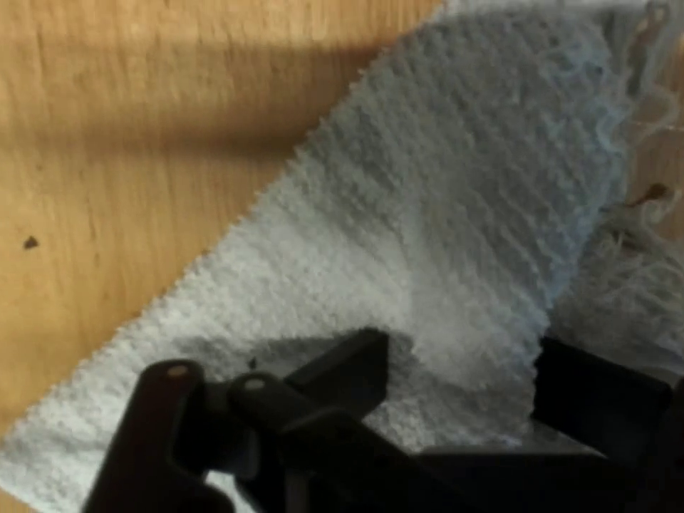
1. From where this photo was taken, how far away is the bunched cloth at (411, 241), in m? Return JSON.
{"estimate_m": 0.136}
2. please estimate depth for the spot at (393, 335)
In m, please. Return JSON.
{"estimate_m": 0.141}
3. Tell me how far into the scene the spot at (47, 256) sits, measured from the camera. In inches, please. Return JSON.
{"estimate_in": 6.1}
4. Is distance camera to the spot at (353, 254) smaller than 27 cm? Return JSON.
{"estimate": true}
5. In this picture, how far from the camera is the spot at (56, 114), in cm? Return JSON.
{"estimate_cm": 14.6}
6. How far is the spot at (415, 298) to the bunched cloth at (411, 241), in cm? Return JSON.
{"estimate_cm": 1.5}
